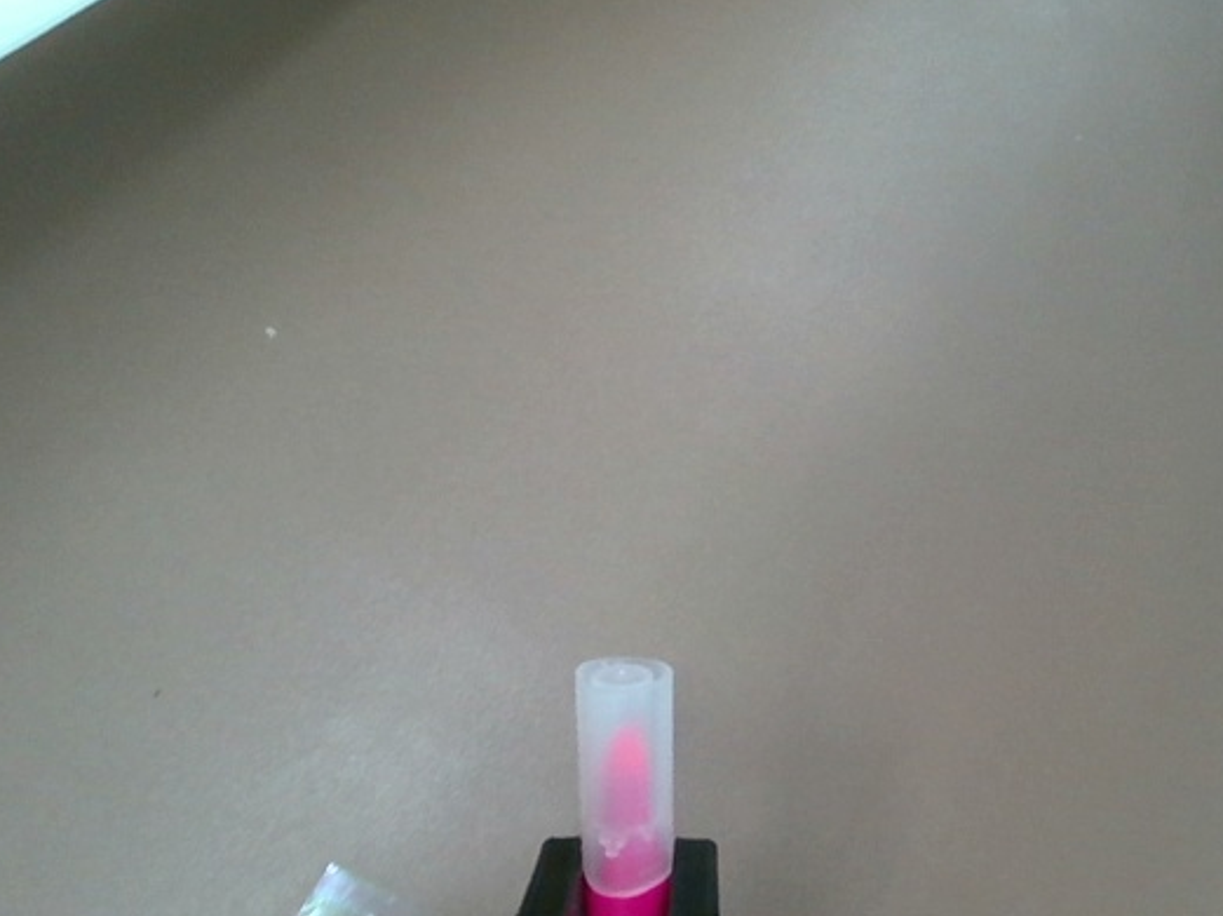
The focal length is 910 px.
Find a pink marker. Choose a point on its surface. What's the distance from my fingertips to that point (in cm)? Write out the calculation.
Where the fingertips would meet: pixel (626, 894), depth ≈ 16.4 cm
Pink marker: pixel (620, 691), depth ≈ 14.4 cm
Ahead = object depth - fingertip depth = 14.4 - 16.4 = -2.0 cm
Right of the fingertips ≈ 0.0 cm
Down from the fingertips ≈ -4.0 cm
Straight-line distance = √(ahead² + right² + down²) = √((-2.0)² + 0.0² + (-4.0)²) = 4.5 cm
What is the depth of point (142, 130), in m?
0.32
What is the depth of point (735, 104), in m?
0.40
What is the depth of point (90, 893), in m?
0.23
